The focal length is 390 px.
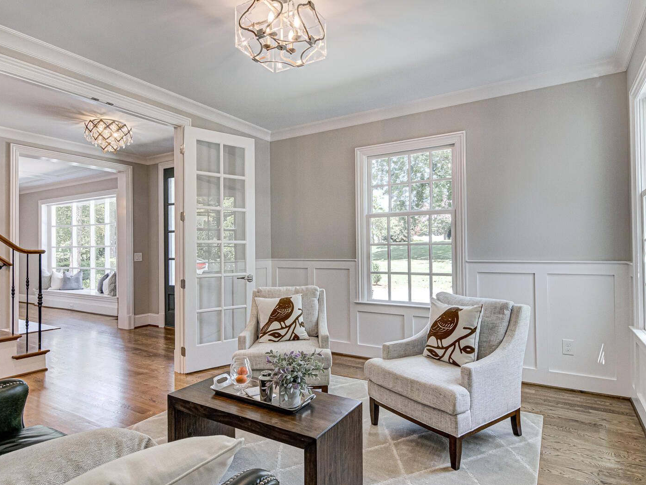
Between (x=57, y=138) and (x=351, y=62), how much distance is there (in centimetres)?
416

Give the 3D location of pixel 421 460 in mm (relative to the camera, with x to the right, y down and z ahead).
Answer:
(545, 1203, 2184)

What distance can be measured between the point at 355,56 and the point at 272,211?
2369 millimetres

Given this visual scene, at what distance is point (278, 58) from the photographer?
9.02ft

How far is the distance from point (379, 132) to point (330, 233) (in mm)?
1213

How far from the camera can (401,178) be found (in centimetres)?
410

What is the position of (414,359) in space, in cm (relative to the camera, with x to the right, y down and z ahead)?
(60, 77, 261)

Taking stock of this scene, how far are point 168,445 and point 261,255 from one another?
4.06 metres

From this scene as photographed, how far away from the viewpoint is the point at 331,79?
3.39 metres

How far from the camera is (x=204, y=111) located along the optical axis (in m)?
4.02

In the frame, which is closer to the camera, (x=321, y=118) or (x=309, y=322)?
(x=309, y=322)

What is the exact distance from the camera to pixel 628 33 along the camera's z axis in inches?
104

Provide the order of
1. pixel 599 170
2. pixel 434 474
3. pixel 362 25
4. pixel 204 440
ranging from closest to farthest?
pixel 204 440
pixel 434 474
pixel 362 25
pixel 599 170

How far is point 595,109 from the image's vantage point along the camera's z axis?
3157mm

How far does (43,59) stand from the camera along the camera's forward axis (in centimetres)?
275

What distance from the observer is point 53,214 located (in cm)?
823

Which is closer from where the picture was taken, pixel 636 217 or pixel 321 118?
pixel 636 217

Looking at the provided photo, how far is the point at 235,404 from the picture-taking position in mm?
1950

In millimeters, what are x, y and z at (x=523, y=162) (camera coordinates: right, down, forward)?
(1729, -693, 3425)

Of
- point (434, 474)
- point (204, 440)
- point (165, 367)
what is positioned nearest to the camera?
point (204, 440)

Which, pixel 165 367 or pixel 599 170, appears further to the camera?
pixel 165 367

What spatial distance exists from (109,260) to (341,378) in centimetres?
580

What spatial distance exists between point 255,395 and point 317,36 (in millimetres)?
2063
